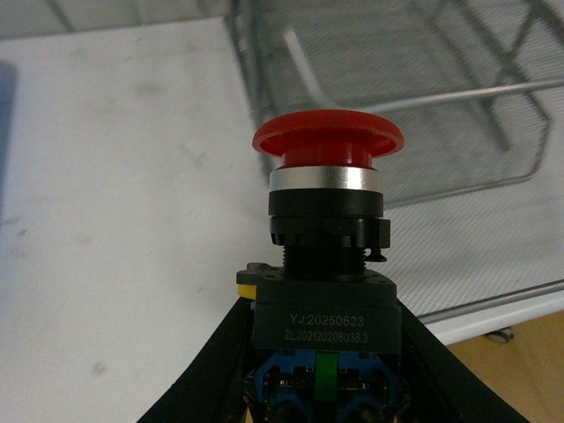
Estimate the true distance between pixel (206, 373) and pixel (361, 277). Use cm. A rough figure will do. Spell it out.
four centimetres
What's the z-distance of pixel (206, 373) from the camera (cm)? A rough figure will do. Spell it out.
seven centimetres
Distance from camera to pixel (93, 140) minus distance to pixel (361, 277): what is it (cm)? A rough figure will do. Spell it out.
thirty centimetres
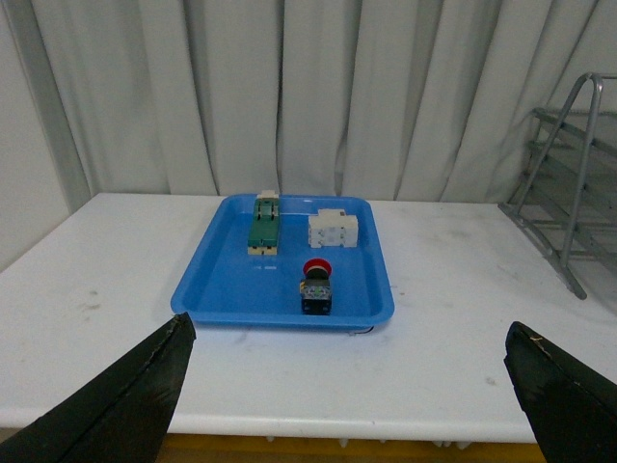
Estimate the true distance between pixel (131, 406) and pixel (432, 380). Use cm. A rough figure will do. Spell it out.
thirty-eight centimetres
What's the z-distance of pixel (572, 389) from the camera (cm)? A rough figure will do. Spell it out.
eight centimetres
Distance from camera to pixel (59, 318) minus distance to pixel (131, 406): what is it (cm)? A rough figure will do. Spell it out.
thirty-nine centimetres
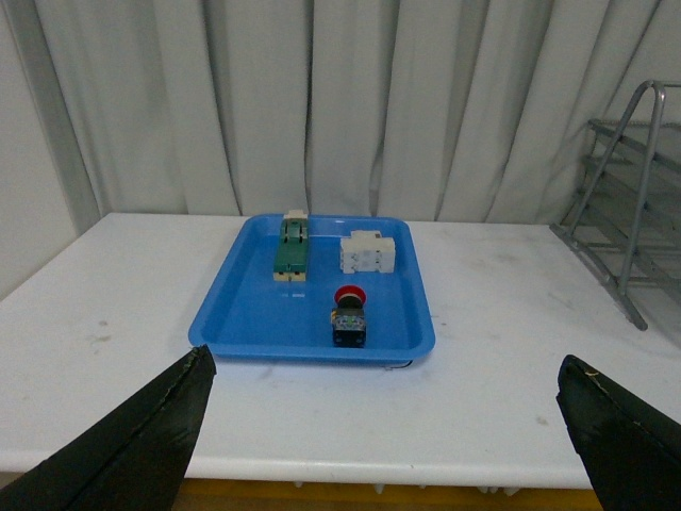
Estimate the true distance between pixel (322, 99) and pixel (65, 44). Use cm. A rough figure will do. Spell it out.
thirty-eight centimetres
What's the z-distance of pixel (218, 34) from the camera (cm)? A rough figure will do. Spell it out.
sixty centimetres
